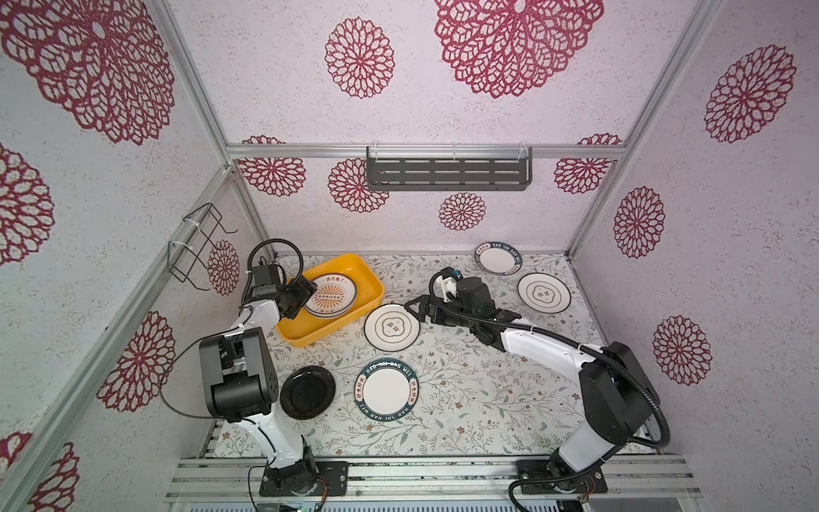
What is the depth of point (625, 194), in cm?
98.9
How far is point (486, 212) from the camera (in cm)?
116.4
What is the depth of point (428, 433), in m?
0.826
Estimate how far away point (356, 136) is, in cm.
93.7
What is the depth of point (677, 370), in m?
0.808
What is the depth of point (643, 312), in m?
0.922
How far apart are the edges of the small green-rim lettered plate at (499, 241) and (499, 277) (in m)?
0.170
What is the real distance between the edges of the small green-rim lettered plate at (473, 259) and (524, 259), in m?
0.194
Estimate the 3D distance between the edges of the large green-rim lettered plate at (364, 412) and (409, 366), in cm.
17.5
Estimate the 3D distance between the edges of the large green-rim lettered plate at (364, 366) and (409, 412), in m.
0.181
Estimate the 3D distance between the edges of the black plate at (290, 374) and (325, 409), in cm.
14.7
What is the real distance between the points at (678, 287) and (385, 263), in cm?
88.2
